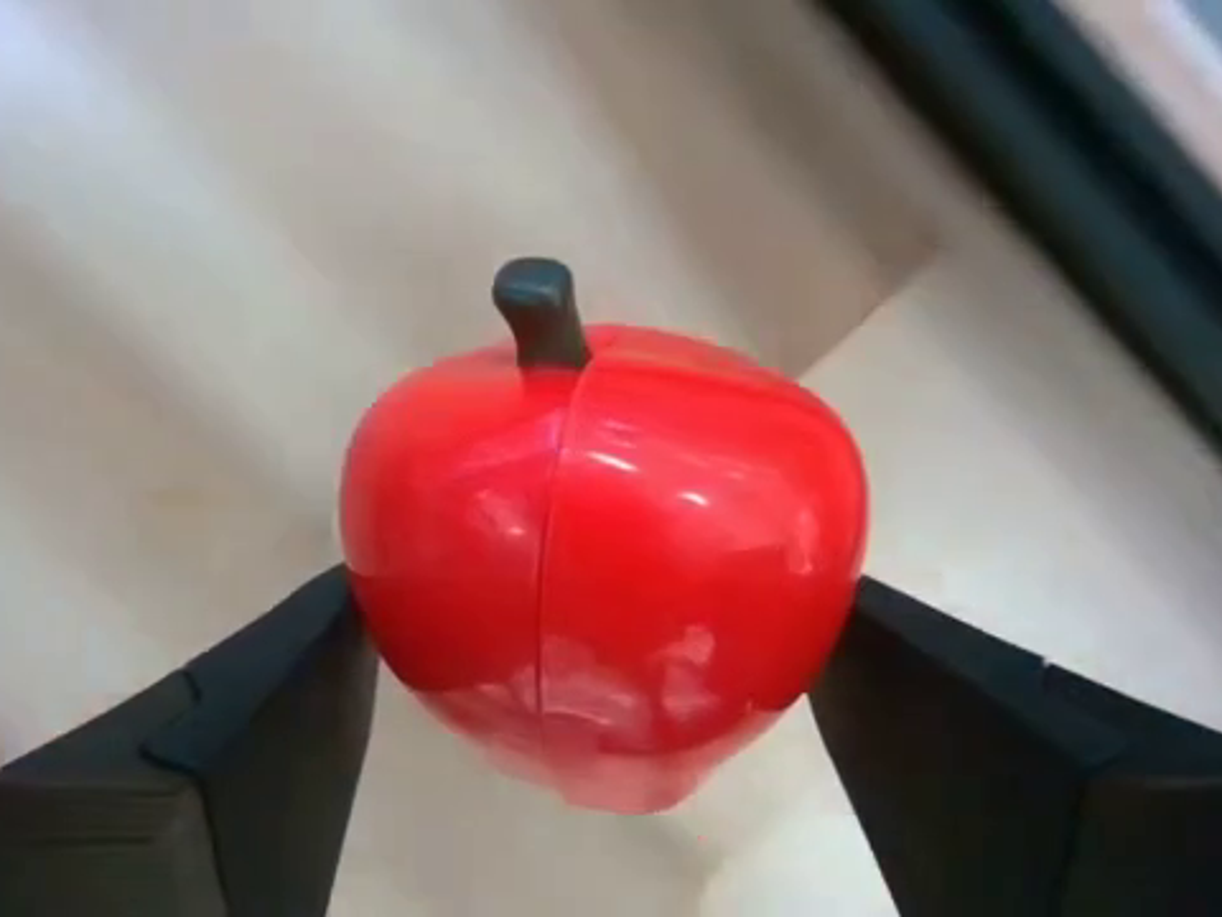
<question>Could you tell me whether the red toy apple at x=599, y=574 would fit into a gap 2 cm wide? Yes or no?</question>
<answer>No.</answer>
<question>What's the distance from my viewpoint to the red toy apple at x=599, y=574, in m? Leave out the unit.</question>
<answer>0.078</answer>
